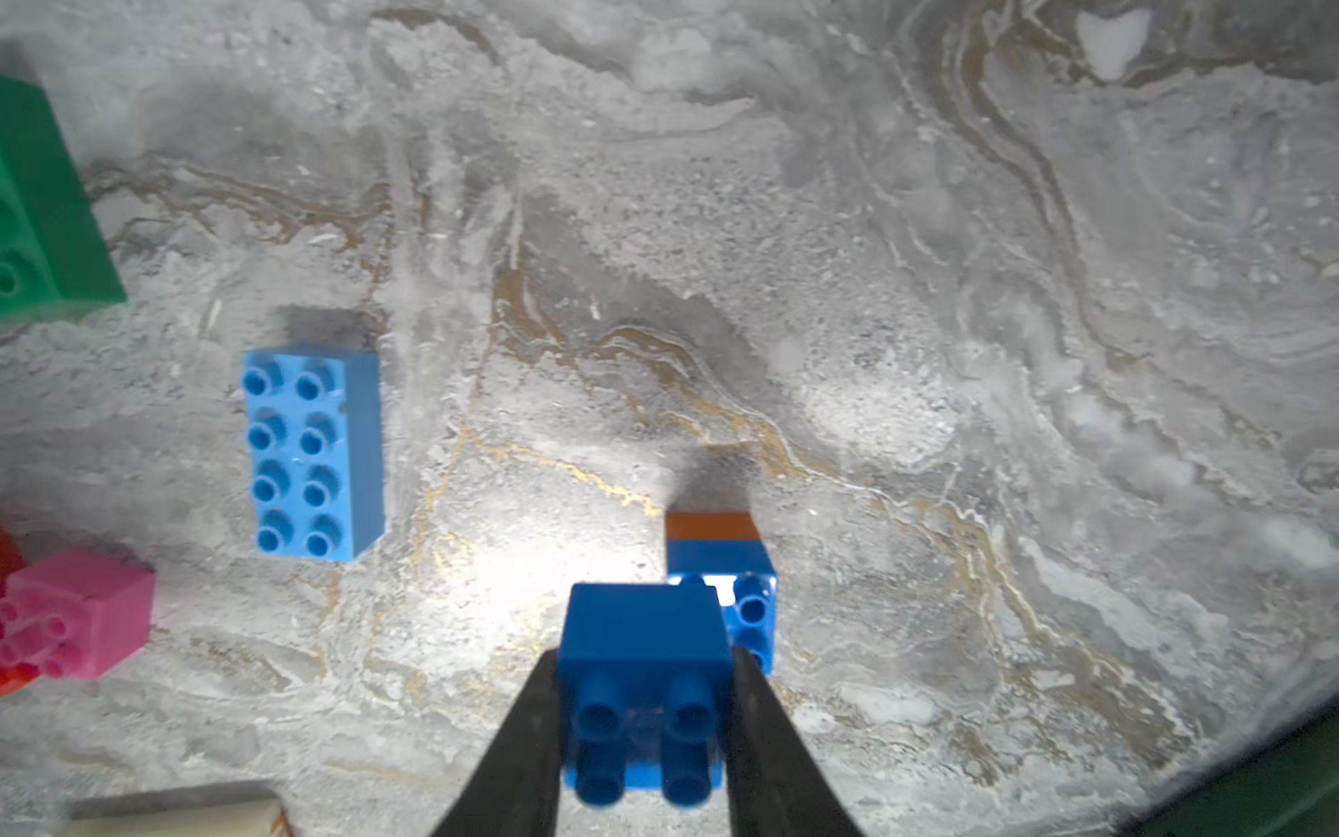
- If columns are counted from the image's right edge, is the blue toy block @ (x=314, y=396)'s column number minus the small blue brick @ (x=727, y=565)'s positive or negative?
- Positive
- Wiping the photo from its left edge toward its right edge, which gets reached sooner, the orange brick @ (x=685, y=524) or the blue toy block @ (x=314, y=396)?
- The blue toy block
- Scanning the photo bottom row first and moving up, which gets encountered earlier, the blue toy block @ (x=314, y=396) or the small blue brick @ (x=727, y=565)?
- The small blue brick
